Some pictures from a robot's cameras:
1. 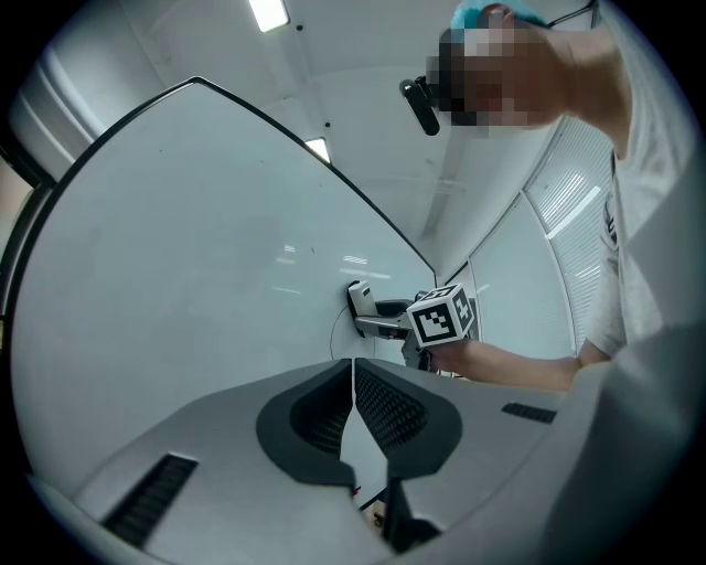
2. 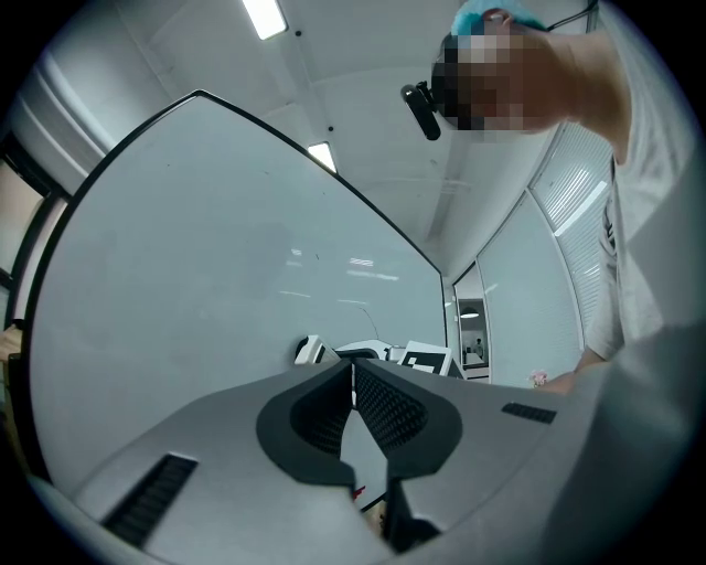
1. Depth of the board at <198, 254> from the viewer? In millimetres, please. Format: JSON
{"estimate_mm": 172}
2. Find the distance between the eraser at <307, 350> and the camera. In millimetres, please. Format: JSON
{"estimate_mm": 225}
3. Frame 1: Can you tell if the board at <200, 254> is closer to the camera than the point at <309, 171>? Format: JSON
{"estimate": true}
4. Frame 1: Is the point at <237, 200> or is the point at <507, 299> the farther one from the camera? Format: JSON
{"estimate": "point at <507, 299>"}
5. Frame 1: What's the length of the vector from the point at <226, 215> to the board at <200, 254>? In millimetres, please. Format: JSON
{"estimate_mm": 68}
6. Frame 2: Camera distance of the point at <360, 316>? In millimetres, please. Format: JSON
{"estimate_mm": 367}
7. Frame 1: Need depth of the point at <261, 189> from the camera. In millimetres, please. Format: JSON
{"estimate_mm": 240}
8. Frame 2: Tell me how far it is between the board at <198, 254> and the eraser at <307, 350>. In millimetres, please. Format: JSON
{"estimate_mm": 202}
